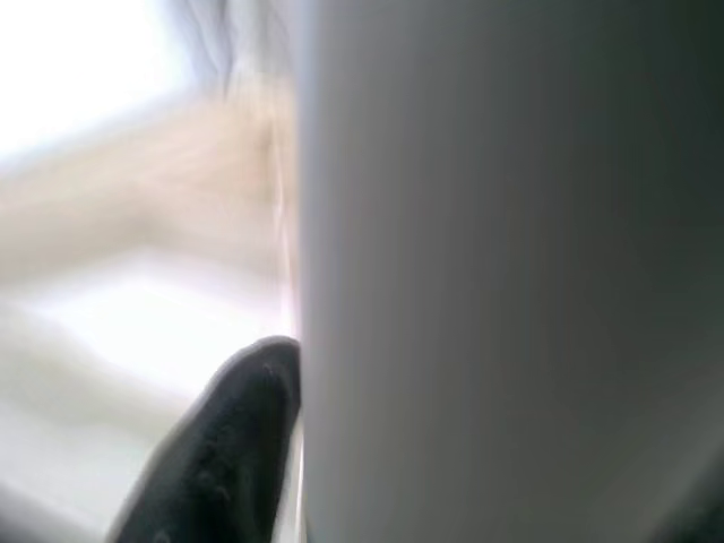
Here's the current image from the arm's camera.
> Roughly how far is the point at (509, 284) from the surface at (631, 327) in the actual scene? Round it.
1 inch
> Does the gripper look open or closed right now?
It looks open, with its dark fingers spread apart around the grey object.
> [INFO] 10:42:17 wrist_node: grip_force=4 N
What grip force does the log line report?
The log line reports a grip force of 4 N.
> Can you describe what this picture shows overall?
A smooth, plain grey surface fills most of the right side, very close to the camera, with a dark fingertip touching its left edge. Behind it on the left is a very blurry, bright background in white and beige tones.
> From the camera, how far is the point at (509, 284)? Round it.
3 inches
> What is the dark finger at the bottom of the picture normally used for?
Gripping and holding objects.
